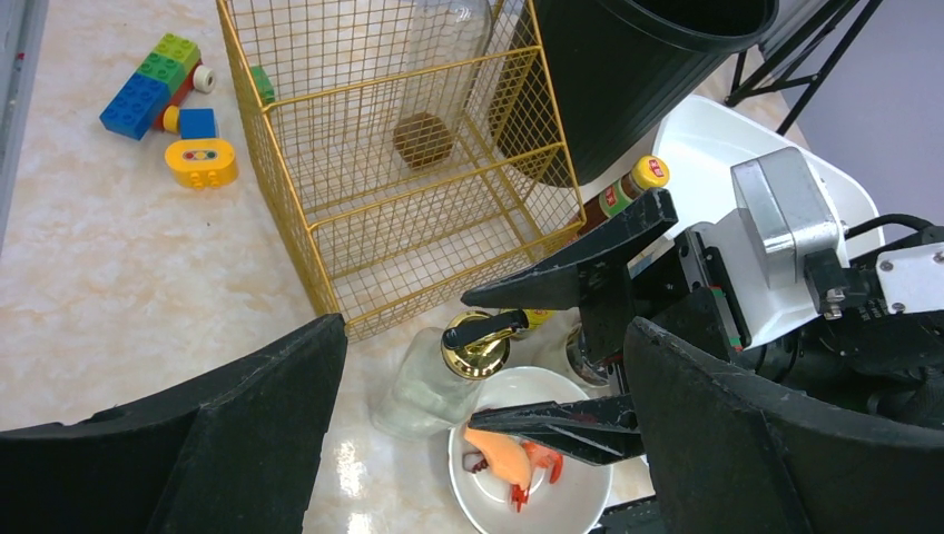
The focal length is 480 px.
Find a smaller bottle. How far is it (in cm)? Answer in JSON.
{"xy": [650, 169], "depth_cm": 42.8}
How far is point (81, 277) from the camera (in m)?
0.437
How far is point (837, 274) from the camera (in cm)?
16.3
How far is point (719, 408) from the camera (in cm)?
8.8
